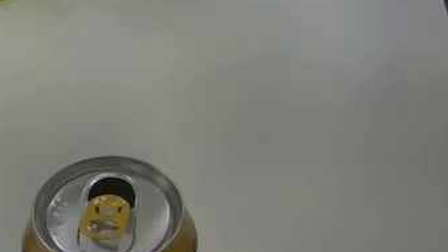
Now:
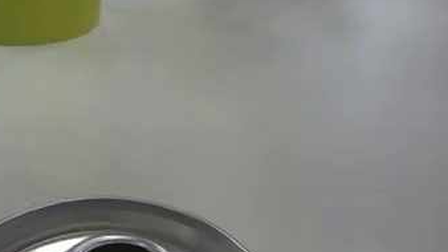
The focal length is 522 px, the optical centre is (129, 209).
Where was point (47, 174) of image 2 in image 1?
[30, 121]
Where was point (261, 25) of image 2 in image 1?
out of view
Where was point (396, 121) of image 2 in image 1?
[300, 40]
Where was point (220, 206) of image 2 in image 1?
[165, 130]
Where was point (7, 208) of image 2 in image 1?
[7, 153]
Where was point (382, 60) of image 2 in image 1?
out of view
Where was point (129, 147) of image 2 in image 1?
[90, 91]
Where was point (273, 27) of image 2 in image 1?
out of view
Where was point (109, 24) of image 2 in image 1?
out of view
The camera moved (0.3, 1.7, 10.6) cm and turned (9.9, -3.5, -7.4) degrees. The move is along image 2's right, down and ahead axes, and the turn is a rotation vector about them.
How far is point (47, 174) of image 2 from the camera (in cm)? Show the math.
In image 1: (30, 121)
Lens distortion: small
Without the rotation = (30, 121) rotated by (-9.9, 3.5, 7.4) degrees = (70, 203)
Shift in y = 203 - 174 = 29 px
Pixels from centre = 203 - 209 = -6 px
Depth = (focal length · move down - pixels from centre · move ahead) / shift = (522 · 1.7 - (-6) · 10.6) / 29 = (887.4 - (-63.6)) / 29 = 951 / 29 = 32.8 cm
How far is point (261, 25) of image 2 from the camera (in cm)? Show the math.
In image 1: out of view, so can't triangulate
Depth ≈ 55.4 cm
